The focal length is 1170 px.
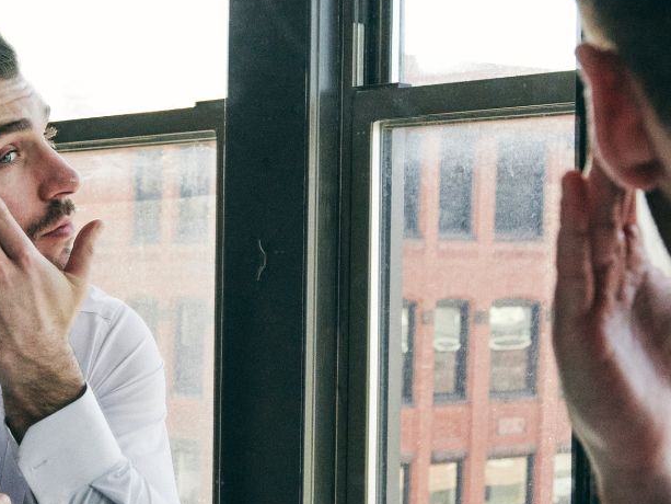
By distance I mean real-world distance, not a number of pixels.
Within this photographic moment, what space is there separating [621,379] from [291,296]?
1.95 feet

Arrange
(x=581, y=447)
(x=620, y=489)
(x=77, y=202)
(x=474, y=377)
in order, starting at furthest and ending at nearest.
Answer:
1. (x=77, y=202)
2. (x=474, y=377)
3. (x=581, y=447)
4. (x=620, y=489)

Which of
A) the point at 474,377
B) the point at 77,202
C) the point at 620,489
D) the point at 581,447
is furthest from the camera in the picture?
the point at 77,202

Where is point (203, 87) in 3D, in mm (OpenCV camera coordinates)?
(-179, -223, 1572)

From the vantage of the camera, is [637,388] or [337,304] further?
[337,304]

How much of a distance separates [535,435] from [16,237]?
0.61 m

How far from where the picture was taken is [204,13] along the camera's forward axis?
1585mm

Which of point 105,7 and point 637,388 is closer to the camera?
point 637,388

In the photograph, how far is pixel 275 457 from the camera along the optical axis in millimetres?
1409

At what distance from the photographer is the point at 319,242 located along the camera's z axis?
55.1 inches

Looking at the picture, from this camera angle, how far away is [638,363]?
2.90ft

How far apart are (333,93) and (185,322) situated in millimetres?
406

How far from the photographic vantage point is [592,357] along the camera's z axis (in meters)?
0.86

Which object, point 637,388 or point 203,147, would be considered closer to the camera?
point 637,388

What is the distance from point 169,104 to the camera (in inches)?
63.2

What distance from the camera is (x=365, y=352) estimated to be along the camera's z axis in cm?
141

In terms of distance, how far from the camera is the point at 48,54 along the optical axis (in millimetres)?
1731

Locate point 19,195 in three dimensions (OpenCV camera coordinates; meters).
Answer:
(-0.36, -0.07, 1.32)

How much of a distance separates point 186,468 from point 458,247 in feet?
1.64

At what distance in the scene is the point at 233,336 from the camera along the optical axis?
1436mm

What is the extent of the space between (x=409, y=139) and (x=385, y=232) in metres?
0.11

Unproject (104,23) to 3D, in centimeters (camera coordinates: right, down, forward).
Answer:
(-34, -33, 169)

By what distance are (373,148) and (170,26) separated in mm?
398
